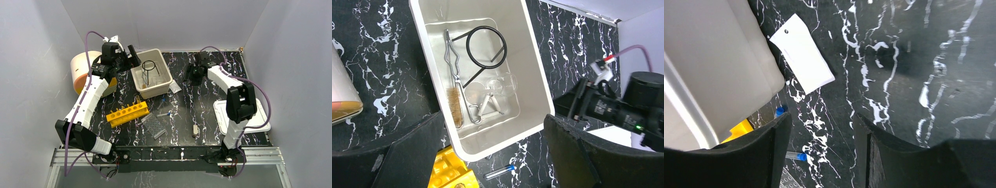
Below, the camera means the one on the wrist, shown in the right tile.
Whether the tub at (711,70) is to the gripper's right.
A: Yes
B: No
B: No
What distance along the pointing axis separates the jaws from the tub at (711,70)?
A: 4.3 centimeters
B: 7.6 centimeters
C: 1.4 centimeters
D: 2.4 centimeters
A: 4.3 centimeters
